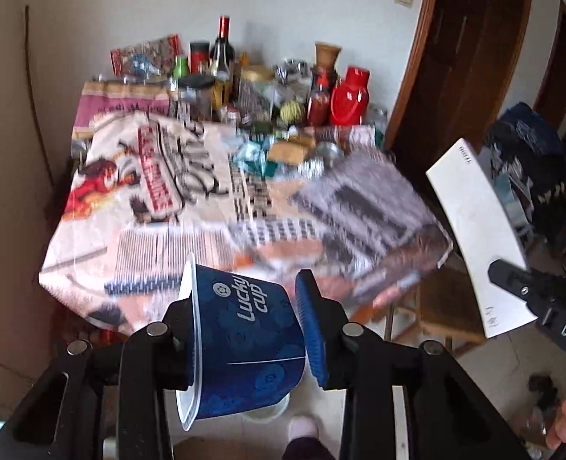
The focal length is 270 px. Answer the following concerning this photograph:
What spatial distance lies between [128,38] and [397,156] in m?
2.09

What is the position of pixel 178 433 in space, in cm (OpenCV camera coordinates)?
(-34.6, 74.4, 72.9)

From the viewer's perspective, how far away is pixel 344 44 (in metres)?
0.85

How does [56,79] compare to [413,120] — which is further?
[413,120]

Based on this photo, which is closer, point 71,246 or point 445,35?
point 71,246

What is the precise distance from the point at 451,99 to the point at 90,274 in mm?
2109

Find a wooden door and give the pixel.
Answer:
(468, 55)

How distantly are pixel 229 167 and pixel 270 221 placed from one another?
17.3 centimetres

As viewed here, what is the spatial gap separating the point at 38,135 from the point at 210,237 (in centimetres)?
95.6

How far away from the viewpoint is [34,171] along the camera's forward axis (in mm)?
706

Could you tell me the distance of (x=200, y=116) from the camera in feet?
1.98

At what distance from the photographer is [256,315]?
96 mm

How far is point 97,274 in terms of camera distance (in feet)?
1.14

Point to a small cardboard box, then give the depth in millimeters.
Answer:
(291, 149), 512 millimeters

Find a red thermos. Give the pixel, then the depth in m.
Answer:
(348, 102), 0.675 m

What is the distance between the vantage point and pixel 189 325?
8.0cm

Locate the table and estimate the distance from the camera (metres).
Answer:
(148, 224), 0.428 metres

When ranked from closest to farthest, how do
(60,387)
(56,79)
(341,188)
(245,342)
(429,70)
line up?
(60,387) → (245,342) → (341,188) → (56,79) → (429,70)

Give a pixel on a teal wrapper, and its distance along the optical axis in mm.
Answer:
(255, 155), 557 mm

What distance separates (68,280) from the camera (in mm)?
328

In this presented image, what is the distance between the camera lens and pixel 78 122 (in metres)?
0.50

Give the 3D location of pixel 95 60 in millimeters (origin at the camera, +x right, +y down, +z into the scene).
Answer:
(-645, -586, 648)
